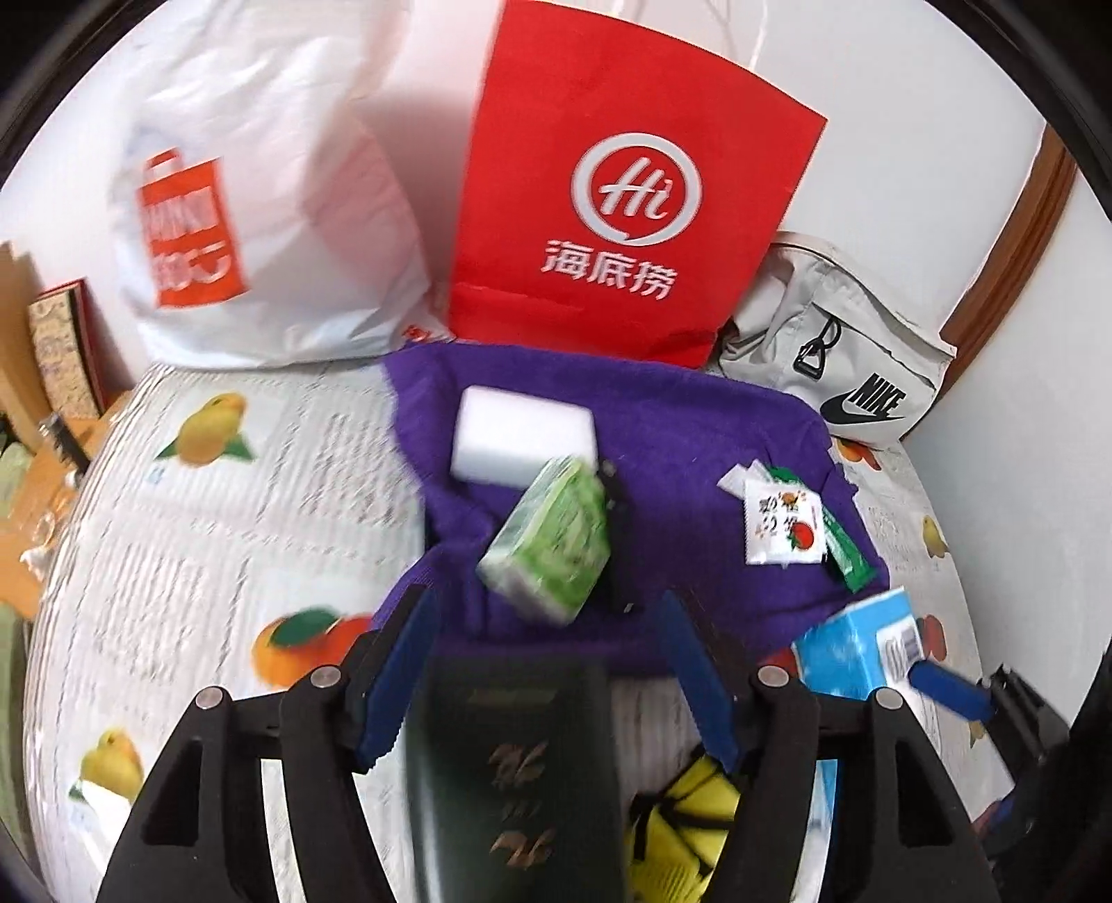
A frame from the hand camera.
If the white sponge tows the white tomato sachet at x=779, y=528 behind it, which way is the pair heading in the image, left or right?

left

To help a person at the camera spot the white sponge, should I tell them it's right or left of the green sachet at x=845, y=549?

left

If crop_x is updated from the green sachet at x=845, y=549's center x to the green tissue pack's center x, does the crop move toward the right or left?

left

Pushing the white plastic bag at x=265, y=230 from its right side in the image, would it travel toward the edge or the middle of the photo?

the edge

